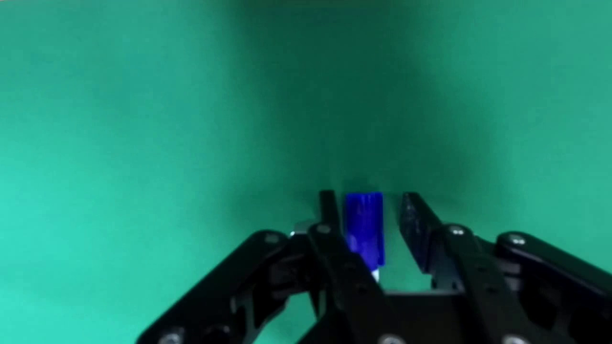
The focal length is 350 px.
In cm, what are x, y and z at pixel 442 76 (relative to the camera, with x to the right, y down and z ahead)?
(6.6, -4.8, 17.3)

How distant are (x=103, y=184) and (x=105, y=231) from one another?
2.3cm

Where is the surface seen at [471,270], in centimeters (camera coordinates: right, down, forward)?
(4.5, 2.6, 9.6)

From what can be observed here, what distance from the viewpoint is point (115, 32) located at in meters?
0.164

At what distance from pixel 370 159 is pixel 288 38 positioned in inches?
2.79

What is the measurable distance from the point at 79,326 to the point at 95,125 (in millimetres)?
100

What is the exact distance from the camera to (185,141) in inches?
6.69

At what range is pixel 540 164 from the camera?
17.9cm

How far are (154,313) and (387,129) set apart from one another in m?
0.149

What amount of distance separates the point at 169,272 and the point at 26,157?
0.087 metres

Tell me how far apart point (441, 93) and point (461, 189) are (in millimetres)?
49

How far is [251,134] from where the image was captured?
17.1 centimetres

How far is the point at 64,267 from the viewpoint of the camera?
0.173 meters

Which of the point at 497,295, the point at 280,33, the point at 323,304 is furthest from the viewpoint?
the point at 280,33

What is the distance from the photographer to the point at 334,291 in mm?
90

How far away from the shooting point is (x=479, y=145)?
0.177 metres

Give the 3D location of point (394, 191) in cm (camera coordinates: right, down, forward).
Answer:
(4.4, 0.9, 17.7)

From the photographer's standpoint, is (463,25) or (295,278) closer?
(295,278)

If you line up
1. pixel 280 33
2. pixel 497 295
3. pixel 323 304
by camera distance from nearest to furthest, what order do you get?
1. pixel 497 295
2. pixel 323 304
3. pixel 280 33

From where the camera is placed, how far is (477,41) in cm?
17.2

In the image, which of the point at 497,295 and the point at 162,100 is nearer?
the point at 497,295

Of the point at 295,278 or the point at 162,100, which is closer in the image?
the point at 295,278

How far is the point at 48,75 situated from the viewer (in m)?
0.164
